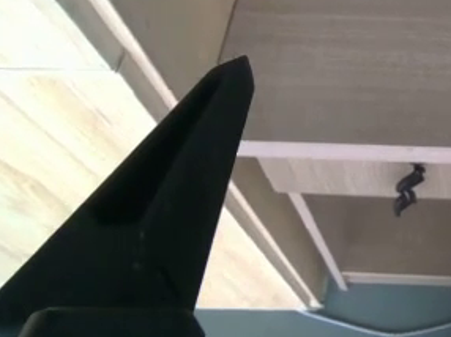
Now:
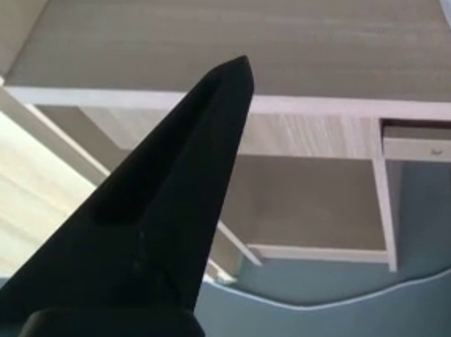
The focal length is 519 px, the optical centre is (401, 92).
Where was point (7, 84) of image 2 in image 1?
hidden
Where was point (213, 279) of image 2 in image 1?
[305, 307]
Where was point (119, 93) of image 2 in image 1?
[325, 147]
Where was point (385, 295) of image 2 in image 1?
out of view
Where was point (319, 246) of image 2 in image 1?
[415, 273]
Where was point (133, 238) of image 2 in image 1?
on the gripper
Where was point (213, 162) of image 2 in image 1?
on the gripper
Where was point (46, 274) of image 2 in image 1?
on the gripper
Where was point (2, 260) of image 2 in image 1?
hidden
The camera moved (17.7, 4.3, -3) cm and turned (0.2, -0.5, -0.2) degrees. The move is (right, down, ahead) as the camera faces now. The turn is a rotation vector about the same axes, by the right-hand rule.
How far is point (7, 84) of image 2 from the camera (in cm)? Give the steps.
Same point in image 1: hidden, so can't triangulate
Depth ~ 42.6 cm
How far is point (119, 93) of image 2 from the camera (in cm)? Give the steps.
Same point in image 1: (325, 147)
Lens distortion: small
Corrected for the turn = (325, 147) rotated by (-0.2, 0.5, 0.2) degrees = (329, 149)
Disparity in x = 329 - 119 = 210 px
Pixels from centre = 329 - 401 = -72 px
Depth = (focal length * move right - pixels from centre * move ahead) / disparity = (519 * 17.7 - (-72) * (-3)) / 210 = (9186.3 - 216) / 210 = 8970.3 / 210 = 42.7 cm
